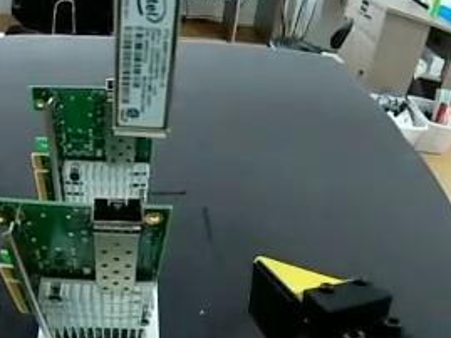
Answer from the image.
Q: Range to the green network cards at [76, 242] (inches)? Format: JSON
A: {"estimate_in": 4.7}
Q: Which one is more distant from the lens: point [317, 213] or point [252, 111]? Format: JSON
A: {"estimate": "point [252, 111]"}
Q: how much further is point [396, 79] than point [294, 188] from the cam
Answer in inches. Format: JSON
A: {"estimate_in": 61.5}
